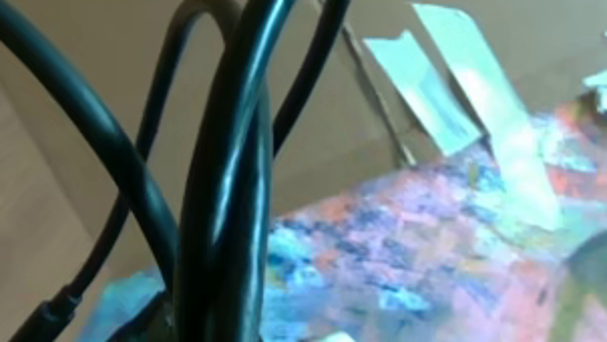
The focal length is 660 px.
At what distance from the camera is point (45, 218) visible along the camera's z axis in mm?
822

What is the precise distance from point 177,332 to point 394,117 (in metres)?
0.783

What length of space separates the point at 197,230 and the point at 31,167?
0.832m

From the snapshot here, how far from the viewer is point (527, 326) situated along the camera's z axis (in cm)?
96.8

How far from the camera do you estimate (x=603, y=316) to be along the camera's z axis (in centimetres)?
95.4

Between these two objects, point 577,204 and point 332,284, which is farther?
point 332,284

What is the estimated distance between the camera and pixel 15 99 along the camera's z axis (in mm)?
843

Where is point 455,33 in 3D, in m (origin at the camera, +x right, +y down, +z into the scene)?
(0.180, -0.167, 0.805)

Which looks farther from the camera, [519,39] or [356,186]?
[356,186]

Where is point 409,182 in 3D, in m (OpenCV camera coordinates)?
(0.135, 0.013, 0.893)

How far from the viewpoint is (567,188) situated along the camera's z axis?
2.901ft

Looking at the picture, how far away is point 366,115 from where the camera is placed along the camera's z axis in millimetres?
845

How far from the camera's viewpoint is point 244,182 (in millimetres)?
78

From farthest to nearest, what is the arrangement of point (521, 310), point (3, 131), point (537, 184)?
point (521, 310) → point (537, 184) → point (3, 131)

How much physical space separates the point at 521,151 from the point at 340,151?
8.87 inches

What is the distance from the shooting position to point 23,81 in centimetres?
83.4

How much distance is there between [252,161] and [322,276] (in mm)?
892

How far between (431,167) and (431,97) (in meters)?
0.099

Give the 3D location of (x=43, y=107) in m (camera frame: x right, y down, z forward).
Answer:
(-0.353, -0.085, 0.846)

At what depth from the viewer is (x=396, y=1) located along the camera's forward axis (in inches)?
31.15

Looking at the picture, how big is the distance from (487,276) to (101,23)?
61.7cm

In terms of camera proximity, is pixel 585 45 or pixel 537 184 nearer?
pixel 585 45

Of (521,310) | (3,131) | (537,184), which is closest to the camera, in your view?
(3,131)
